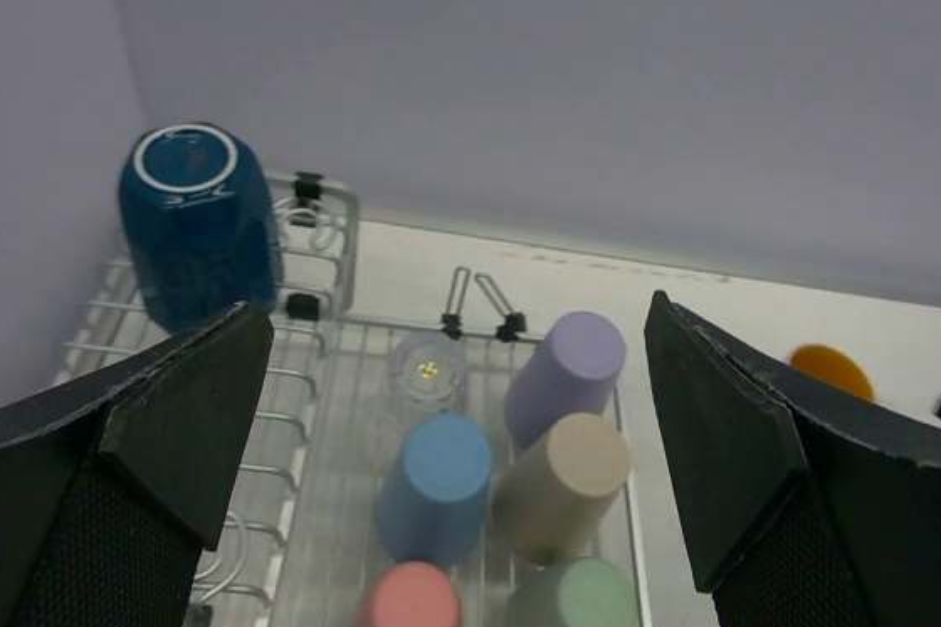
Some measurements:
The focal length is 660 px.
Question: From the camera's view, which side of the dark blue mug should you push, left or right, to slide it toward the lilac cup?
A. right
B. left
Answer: B. left

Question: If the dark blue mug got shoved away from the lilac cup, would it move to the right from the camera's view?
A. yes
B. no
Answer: B. no

